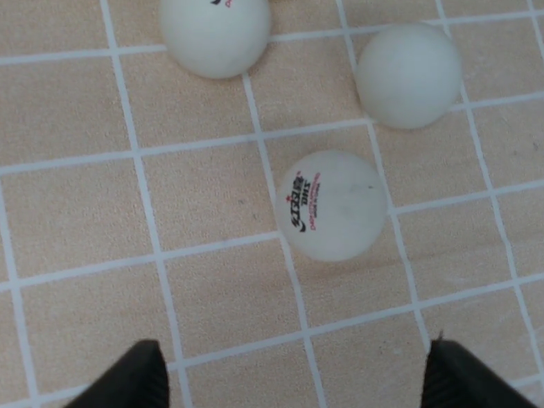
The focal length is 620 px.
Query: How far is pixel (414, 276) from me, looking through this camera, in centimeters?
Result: Around 24.5 centimeters.
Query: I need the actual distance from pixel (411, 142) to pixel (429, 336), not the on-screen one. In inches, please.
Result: Around 3.1 inches.
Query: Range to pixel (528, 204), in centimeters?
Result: Around 26.7 centimeters.
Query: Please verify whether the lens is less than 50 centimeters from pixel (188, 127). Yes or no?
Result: Yes.
